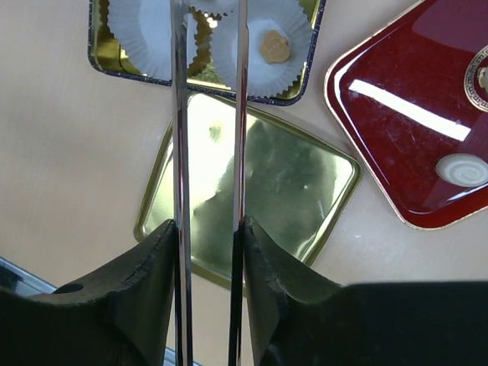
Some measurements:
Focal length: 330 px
Measured sideways from the fingers, the position of the small tan chocolate near (274,50) is 48 mm right.
Along the tool axis, the red tray near (405,94) sits beyond the tool tip by 143 mm.
For the fingertips to be even with the cream swirl disc near (460,169), the arm must advance 93 mm.
The camera sees the small tan chocolate near (274,50) at a depth of 260 mm.
Measured against the claw, the red tray near (405,94) lies right.
Compared with the fingertips, the cream swirl disc near (460,169) sits off to the side by 196 mm right.
